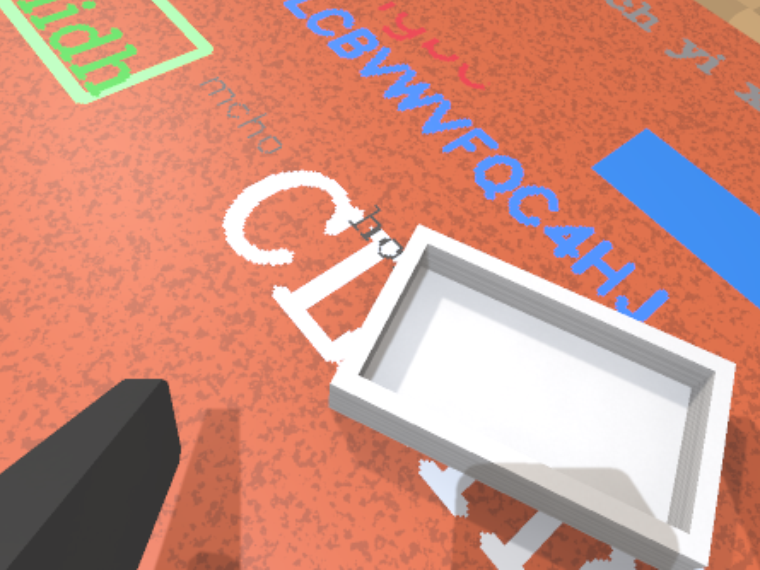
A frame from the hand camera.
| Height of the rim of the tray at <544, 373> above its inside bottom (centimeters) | 0.9 cm |
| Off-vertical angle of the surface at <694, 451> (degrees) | 1 degree |
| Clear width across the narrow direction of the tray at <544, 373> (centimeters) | 3.3 cm |
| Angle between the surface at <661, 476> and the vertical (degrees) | 90 degrees |
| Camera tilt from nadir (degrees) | 31 degrees |
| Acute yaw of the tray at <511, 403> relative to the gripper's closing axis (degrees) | 24 degrees |
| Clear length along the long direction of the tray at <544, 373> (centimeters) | 6.3 cm |
